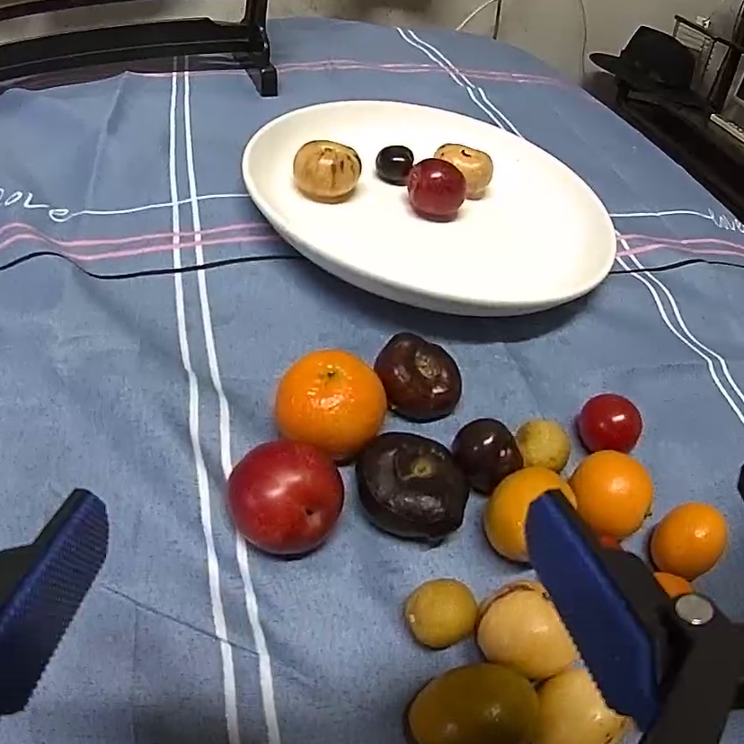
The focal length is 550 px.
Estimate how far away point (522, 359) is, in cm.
28.2
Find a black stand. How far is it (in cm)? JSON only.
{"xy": [236, 42], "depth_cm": 52.9}
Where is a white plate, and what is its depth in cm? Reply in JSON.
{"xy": [531, 245], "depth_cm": 35.4}
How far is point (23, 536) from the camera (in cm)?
18.7
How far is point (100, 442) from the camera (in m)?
0.222
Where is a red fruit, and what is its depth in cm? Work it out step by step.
Location: (287, 489)
Edges: (231, 472), (336, 520)
Span in the image = √((336 - 231)² + (520 - 472)²) = 115 px
Actual span ≈ 4.1 cm
Distance from the camera = focal length · actual span / span in the image = 550 · 4.1 / 115 = 19.6 cm
